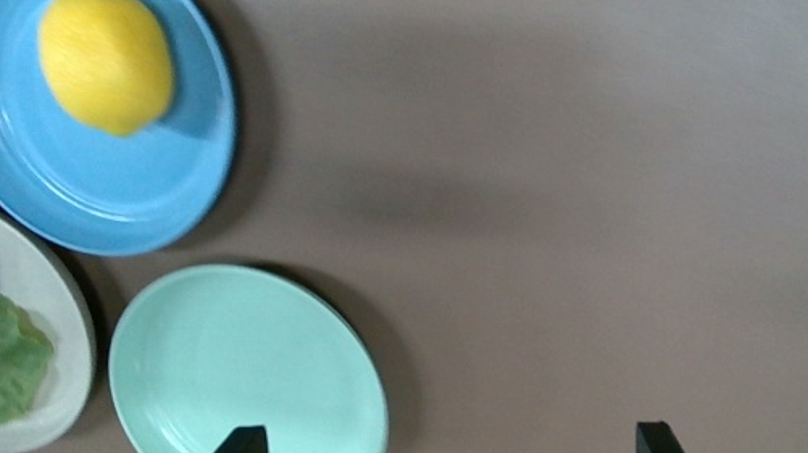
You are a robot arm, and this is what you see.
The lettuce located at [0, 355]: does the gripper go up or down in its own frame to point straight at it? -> Go down.
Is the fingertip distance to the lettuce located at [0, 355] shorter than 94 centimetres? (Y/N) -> Y.
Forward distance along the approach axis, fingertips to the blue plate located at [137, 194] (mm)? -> 243 millimetres more.
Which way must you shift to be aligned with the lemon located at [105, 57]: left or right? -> Looks like left.
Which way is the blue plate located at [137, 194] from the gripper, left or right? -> Easy: left.
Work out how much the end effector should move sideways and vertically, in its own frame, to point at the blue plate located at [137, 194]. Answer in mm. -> It's 217 millimetres left and 39 millimetres up.
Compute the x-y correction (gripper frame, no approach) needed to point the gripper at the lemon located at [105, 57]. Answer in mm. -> It's 198 millimetres left and 118 millimetres up.
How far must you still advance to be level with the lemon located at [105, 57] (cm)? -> I'd say 18.7 centimetres.
